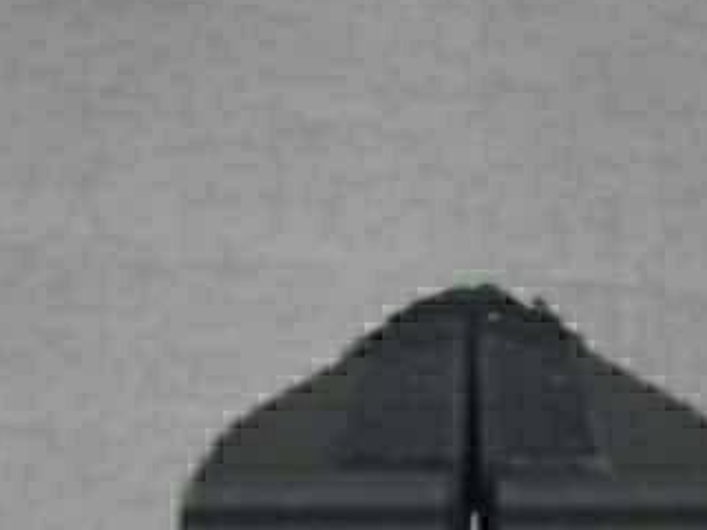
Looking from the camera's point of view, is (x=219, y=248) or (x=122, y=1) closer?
(x=219, y=248)

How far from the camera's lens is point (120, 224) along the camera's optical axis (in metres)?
1.781

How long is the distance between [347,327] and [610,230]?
403mm

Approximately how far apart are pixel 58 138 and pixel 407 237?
18.78 inches

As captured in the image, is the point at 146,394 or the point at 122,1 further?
the point at 122,1

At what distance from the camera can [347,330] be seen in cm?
164.4

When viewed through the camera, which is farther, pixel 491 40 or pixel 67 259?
pixel 491 40

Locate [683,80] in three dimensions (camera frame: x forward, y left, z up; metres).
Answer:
(2.175, -0.495, 0.279)

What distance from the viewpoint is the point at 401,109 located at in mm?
2044

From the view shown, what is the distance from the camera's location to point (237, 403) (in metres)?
1.539

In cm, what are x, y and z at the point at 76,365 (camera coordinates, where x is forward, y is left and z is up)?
(157.3, 28.9, -10.6)

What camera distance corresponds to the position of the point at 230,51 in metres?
2.140

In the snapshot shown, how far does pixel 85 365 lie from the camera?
157.4 cm

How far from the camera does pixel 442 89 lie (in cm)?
209.8

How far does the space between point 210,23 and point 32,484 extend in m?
0.963

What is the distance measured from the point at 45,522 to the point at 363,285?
48.6cm

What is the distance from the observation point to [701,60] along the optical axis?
7.321 feet

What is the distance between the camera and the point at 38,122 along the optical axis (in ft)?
6.391

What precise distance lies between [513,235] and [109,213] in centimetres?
49.1

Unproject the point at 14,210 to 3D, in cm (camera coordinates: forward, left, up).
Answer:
(178.6, 40.0, 6.4)

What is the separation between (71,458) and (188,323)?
0.766 ft
